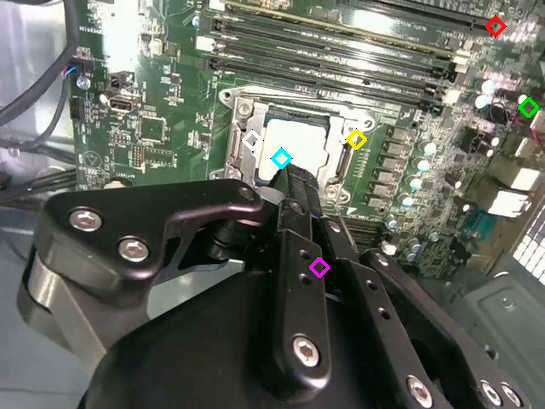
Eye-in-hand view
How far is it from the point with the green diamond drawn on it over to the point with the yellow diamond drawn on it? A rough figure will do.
Approximately 113 mm.
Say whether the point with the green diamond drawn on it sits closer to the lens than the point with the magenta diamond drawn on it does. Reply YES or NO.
NO
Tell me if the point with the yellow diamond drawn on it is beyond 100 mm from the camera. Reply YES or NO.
YES
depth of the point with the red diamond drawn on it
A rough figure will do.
Depth: 193 mm.
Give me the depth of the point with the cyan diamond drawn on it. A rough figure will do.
That's 227 mm.
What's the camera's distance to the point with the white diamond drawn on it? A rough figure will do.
Depth: 222 mm.
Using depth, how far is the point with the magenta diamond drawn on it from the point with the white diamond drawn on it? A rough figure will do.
approx 143 mm
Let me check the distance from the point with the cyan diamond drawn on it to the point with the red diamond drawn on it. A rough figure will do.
Roughly 146 mm in a straight line.
